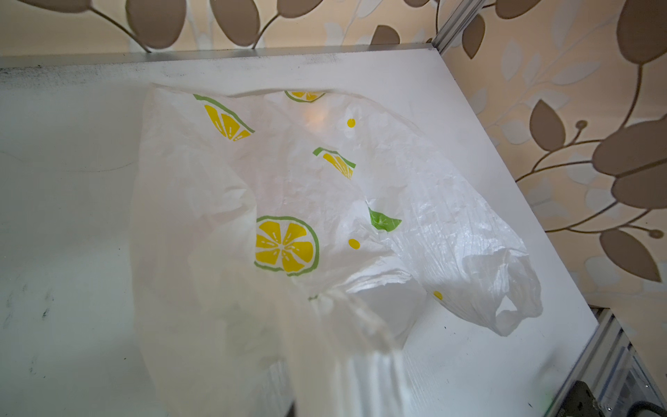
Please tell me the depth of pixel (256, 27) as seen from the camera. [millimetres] 395 mm from the camera.
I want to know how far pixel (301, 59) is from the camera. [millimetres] Its depth is about 434 mm.
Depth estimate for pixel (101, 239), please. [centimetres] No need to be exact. Close to 25 cm.
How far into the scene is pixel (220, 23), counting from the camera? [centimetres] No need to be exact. About 36 cm.
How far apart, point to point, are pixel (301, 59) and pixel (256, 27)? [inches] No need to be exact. I'd say 3 in.
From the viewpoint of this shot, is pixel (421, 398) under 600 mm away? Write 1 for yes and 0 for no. 1
